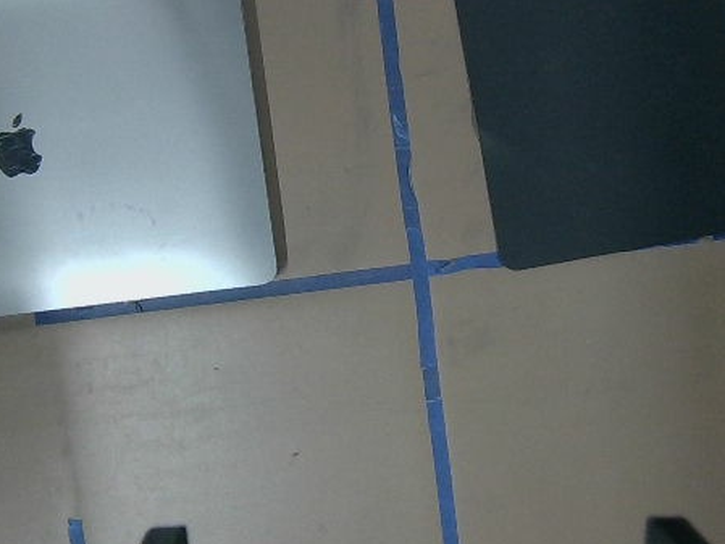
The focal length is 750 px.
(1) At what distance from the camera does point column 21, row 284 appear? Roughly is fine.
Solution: 477 millimetres.
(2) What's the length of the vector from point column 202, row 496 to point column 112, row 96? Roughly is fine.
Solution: 264 millimetres.
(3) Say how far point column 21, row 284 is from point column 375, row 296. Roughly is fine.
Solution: 225 millimetres.
